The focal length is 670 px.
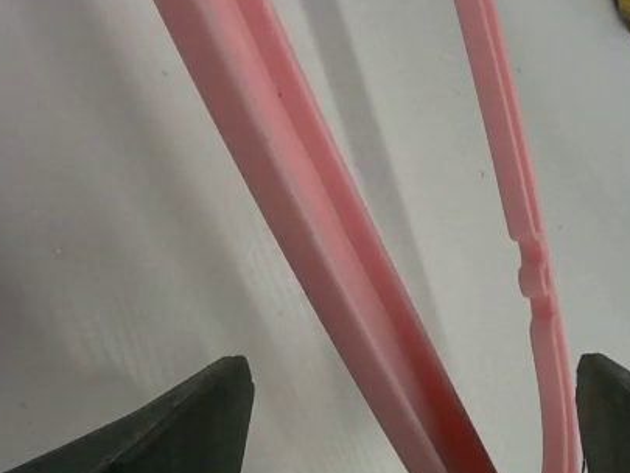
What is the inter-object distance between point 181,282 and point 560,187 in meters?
0.187

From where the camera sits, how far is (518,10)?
0.305m

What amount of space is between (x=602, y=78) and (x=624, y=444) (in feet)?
0.910

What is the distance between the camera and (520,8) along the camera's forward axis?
12.05 inches

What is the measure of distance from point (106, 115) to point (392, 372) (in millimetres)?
116

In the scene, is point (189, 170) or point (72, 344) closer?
point (72, 344)

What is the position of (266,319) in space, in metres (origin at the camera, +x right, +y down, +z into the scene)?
(-0.013, 0.025, 0.201)

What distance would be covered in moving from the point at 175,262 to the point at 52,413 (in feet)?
0.158

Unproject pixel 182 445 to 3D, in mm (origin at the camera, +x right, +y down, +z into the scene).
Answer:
(-20, 33, 108)

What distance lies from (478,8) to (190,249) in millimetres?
154

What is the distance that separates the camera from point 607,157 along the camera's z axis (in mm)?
326

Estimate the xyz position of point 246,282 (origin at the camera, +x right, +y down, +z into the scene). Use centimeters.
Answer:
(-1.9, 1.4, 20.0)

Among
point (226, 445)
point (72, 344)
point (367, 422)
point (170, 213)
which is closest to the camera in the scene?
point (226, 445)

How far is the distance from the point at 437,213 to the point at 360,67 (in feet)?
0.194

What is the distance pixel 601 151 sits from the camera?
324 millimetres

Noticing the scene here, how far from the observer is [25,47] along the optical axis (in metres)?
0.180

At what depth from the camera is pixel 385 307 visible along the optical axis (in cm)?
11.0

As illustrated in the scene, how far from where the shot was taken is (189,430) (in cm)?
11.2

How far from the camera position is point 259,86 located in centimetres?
9.9

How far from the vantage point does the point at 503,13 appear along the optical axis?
11.72 inches

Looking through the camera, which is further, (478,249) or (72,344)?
(478,249)

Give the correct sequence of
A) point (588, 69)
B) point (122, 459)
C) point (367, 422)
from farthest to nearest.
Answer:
point (588, 69) → point (367, 422) → point (122, 459)
